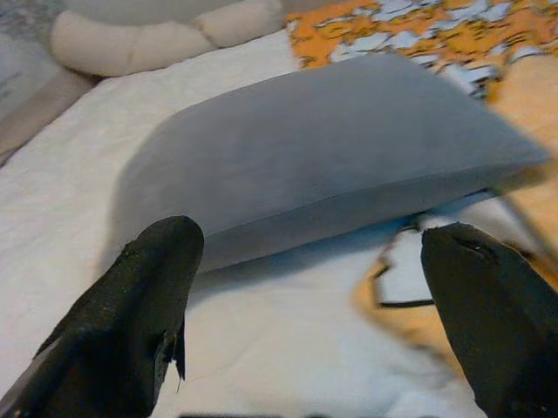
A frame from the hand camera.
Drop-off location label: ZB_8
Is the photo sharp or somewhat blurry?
The photo is somewhat blurry.
How far into the scene is the pillow located at (331, 148), counting from the camera in cm? Round it.
29
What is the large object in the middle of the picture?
A grey pillow
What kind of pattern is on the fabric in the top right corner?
Orange and white cartoon-like print
Are the camera and pixel (214, 146) more than 50 centimeters apart? Return a boolean.
false
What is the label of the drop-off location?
The drop-off location label is ZB_8.
Between pixel (186, 293) and pixel (246, 124), which is further from where the shot was taken?
pixel (246, 124)
